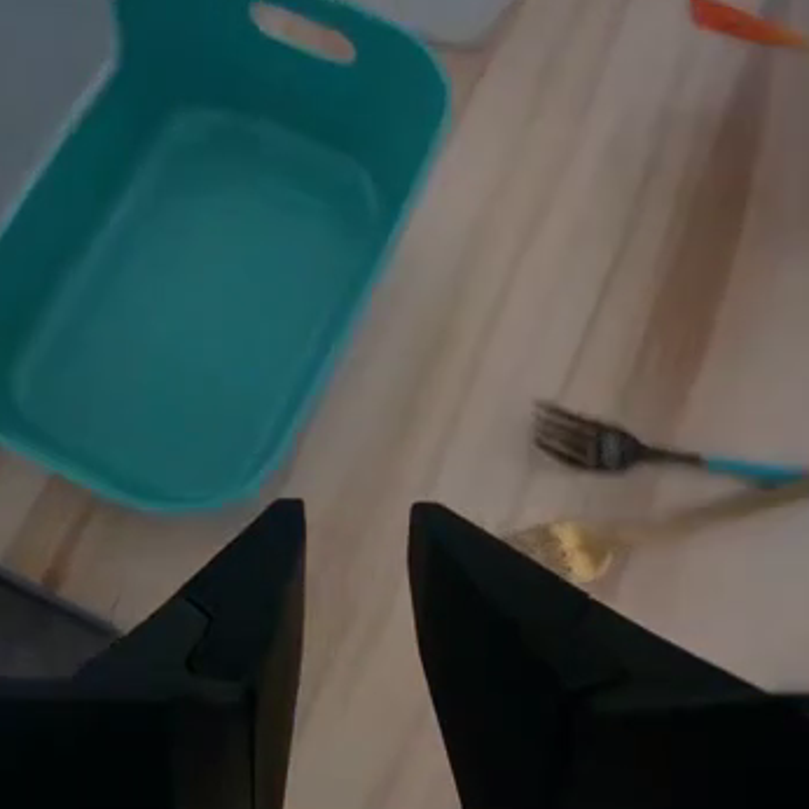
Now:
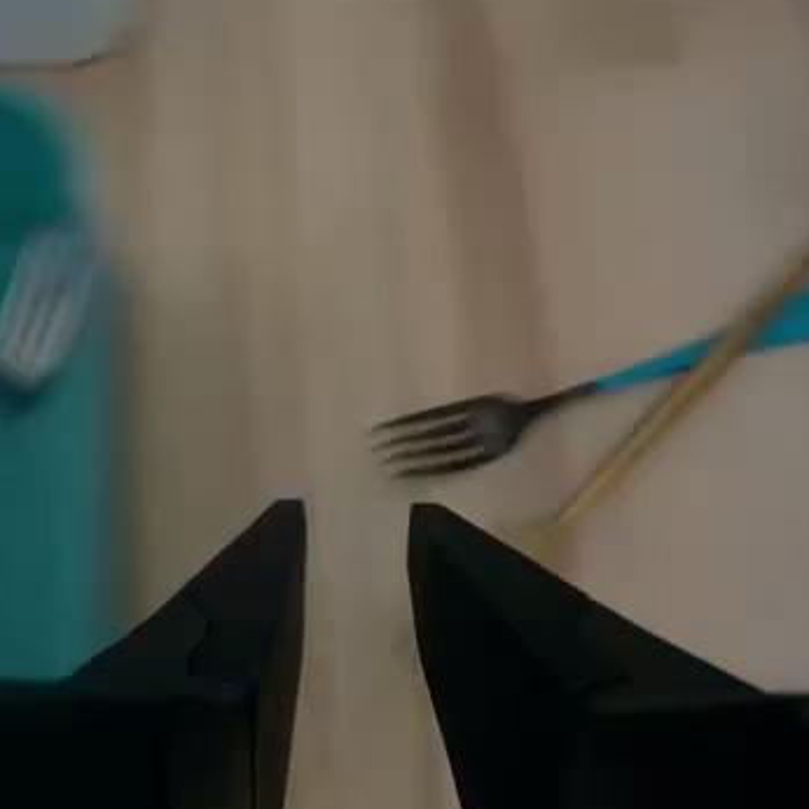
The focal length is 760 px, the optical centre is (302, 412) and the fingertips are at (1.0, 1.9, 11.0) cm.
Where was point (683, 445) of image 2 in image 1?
[742, 533]
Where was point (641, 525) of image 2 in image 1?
[682, 571]
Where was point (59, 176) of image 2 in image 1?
[428, 123]
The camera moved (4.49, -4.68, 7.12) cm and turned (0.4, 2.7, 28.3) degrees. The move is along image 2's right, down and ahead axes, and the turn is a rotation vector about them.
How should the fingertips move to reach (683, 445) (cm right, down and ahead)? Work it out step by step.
Same point in image 1: (742, 533)
Lens distortion: small
Corrected for the turn = (742, 533) rotated by (-0.4, -2.7, -28.3) degrees = (702, 326)
Shift in y = 326 - 445 = -119 px
Pixels from centre = 326 - 412 = -86 px
Depth = (focal length * move down - pixels from centre * move ahead) / shift = (760 * (-4.68) - (-86) * 7.12) / (-119) = (-3556.8 - (-612.32)) / (-119) = -2944.48 / (-119) = 24.7 cm
Right of the camera ≈ 12.5 cm
Down from the camera ≈ 1.1 cm
From the fingertips = (right, down, depth) - fingertips = (12.5, 1.1, 24.7) - (1.0, 1.9, 11.0) = (11.5, -0.8, 13.7) cm
Between the fingers? no
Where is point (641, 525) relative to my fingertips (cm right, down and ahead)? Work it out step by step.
Same point in image 1: (682, 571)
Lens distortion: small
Corrected for the turn = (682, 571) rotated by (-0.4, -2.7, -28.3) degrees = (670, 386)
Shift in y = 386 - 525 = -139 px
Pixels from centre = 386 - 412 = -26 px
Depth = (focal length * move down - pixels from centre * move ahead) / shift = (760 * (-4.68) - (-26) * 7.12) / (-139) = (-3556.8 - (-185.12)) / (-139) = -3371.68 / (-139) = 24.3 cm
Right of the camera = (x - centre x) * depth / focal length = (641 - 302) * 24.3 / 760 = 10.8 cm
Down from the camera = (y - centre y) * depth / focal length = (525 - 412) * 24.3 / 760 = 3.6 cm
From the fingertips = (right, down, depth) - fingertips = (10.8, 3.6, 24.3) - (1.0, 1.9, 11.0) = (9.8, 1.7, 13.3) cm
Between the fingers? no
